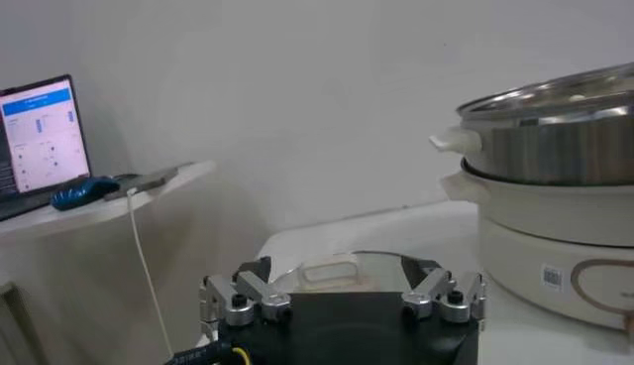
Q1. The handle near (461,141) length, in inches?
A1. about 2.2 in

